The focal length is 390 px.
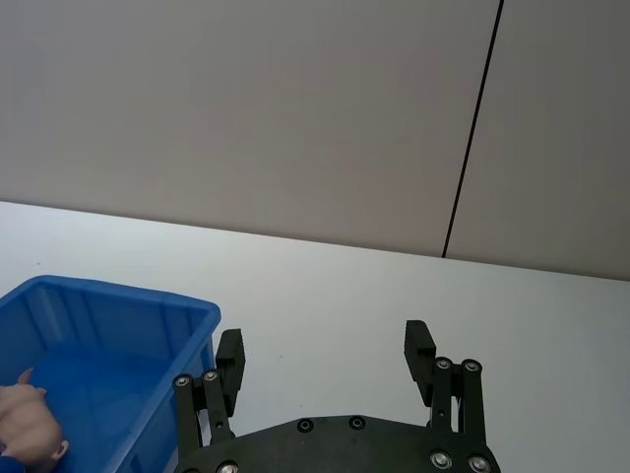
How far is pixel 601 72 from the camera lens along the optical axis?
1.282ft

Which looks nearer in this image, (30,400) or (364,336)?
(30,400)

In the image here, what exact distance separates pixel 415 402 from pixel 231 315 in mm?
203

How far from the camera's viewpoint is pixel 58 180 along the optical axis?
59.4cm

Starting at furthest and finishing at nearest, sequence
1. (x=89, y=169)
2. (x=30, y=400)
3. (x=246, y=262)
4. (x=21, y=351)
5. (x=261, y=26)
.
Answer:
1. (x=89, y=169)
2. (x=246, y=262)
3. (x=261, y=26)
4. (x=21, y=351)
5. (x=30, y=400)

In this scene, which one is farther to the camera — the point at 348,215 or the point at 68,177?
the point at 68,177

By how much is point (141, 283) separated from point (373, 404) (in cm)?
29.8

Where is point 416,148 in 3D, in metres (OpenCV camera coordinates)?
(0.124, -0.107, 0.466)

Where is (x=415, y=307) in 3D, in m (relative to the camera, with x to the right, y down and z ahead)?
(0.114, 0.080, 0.435)

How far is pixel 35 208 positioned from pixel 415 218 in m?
0.579

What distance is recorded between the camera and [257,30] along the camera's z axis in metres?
0.439

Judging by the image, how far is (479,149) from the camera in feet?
1.484

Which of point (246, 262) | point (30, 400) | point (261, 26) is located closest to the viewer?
point (30, 400)

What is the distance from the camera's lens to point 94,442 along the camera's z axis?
0.934 ft

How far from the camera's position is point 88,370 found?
13.36 inches

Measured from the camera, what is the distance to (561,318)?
425mm

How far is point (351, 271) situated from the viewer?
490mm

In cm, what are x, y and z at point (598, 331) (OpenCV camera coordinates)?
(30.4, 10.1, 41.0)

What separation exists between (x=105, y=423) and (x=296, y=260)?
0.276 m

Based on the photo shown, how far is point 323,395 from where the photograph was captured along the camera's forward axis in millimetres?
333

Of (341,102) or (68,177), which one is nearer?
(341,102)

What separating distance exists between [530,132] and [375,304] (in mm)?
259

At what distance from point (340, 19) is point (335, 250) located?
0.912 ft
